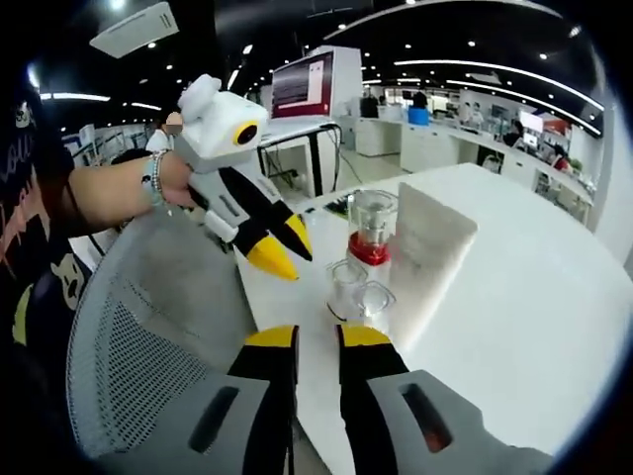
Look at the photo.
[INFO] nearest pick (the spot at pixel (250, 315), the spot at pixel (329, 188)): the spot at pixel (250, 315)
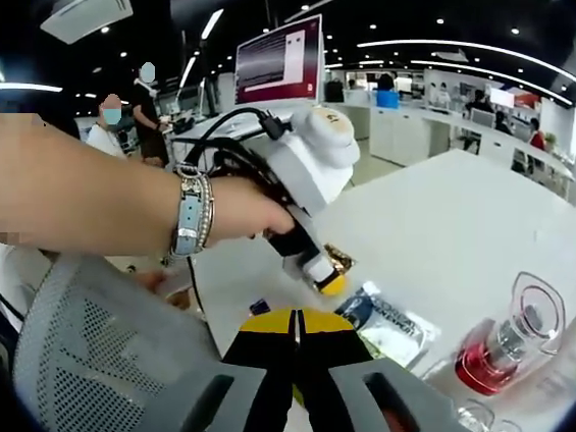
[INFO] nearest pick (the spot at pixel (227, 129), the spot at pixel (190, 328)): the spot at pixel (190, 328)
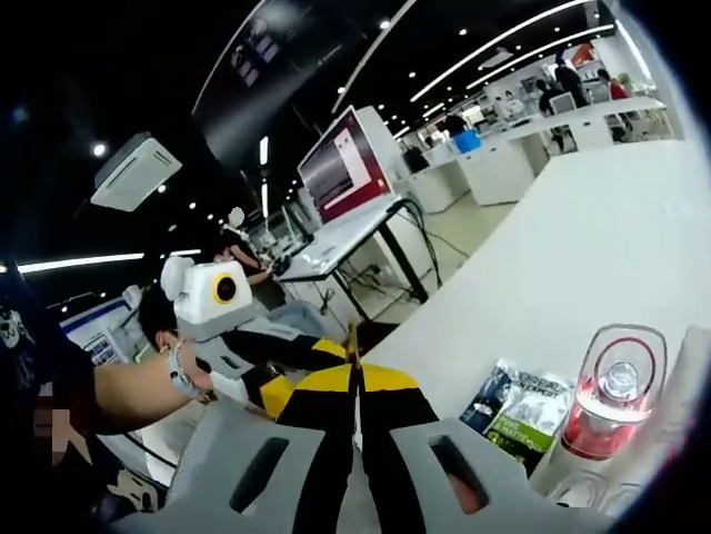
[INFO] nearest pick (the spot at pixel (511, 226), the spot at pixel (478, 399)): the spot at pixel (478, 399)
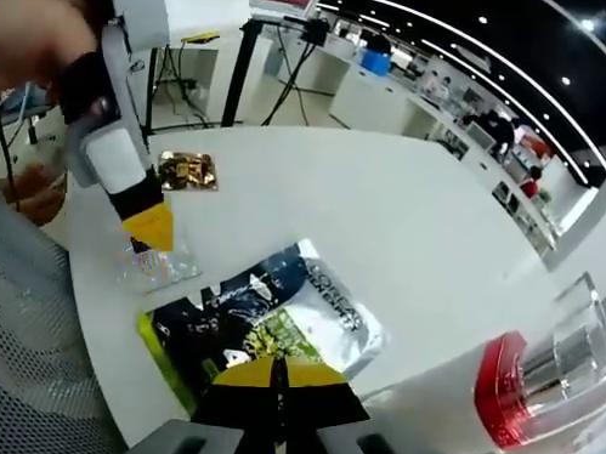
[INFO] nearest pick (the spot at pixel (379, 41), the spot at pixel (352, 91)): the spot at pixel (352, 91)
